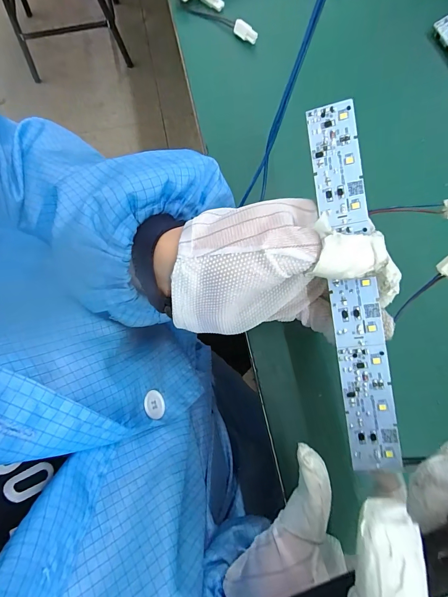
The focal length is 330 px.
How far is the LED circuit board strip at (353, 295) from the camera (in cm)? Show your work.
Endpoints: (332, 104), (379, 469)
Actual span ≈ 19.3 cm
Span in pixels = √((379 - 332)² + (469 - 104)²) = 368 px
Distance from the camera = focal length × actual span / span in pixels = 330 × 19.3 / 368 = 17.3 cm
